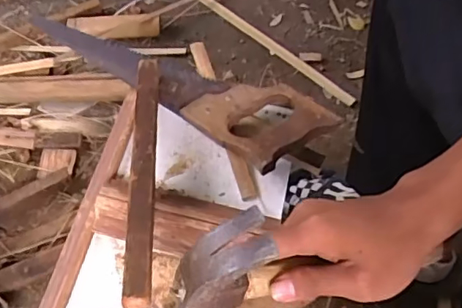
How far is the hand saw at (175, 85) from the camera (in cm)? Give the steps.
Edges: (33, 16), (274, 166)
Physical size ≈ 33.1 cm
Size in the image = sqrt((274 - 33)^2 + (166 - 16)^2) = 284 px
Focal length ≈ 520 px
Distance = focal length * physical size / size in the image = 520 * 33.1 / 284 = 60.6 cm
